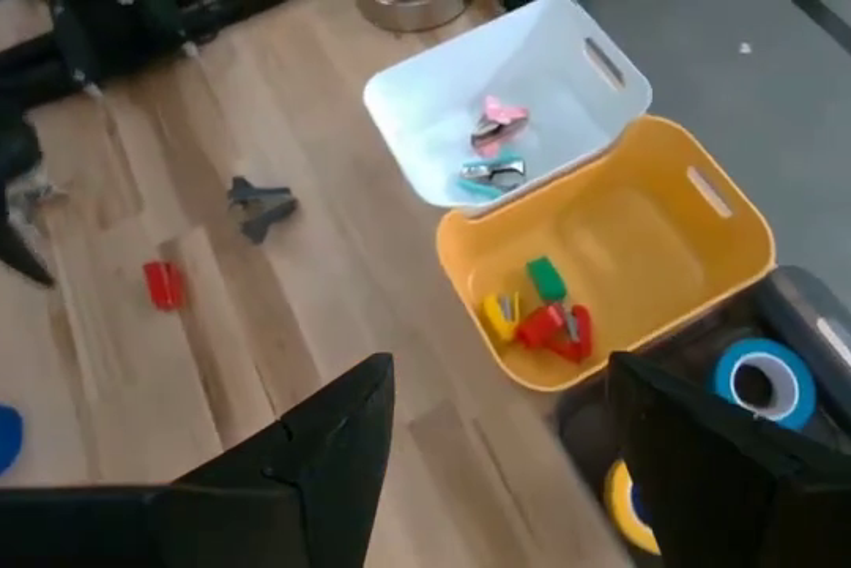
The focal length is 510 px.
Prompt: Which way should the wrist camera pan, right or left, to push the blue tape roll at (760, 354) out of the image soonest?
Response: Left.

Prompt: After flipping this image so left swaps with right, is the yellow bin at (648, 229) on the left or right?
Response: Left.

